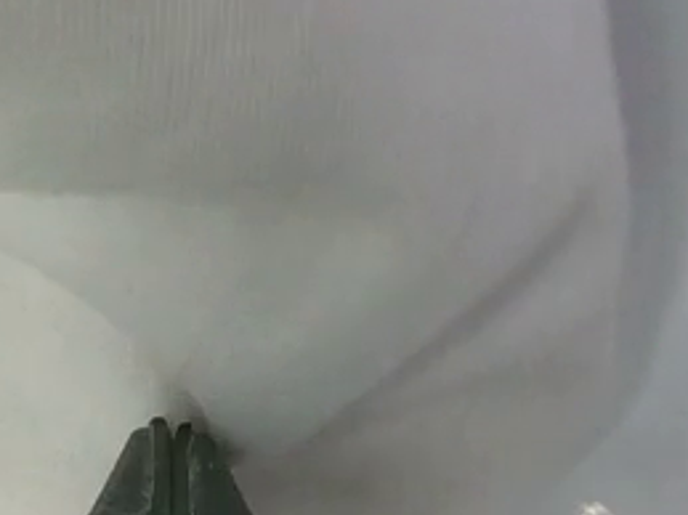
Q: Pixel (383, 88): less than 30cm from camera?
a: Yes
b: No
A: a: Yes
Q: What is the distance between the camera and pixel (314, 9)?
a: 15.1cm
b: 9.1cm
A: a: 15.1cm
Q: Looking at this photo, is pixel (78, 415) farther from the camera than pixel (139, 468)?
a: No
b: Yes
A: b: Yes
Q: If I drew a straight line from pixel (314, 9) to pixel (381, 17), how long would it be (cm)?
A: 1.0cm
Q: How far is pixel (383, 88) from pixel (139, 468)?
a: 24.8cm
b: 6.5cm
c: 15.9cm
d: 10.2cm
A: b: 6.5cm
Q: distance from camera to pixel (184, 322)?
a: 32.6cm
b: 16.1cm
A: b: 16.1cm
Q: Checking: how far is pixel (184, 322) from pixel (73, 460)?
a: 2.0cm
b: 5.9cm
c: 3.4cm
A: c: 3.4cm
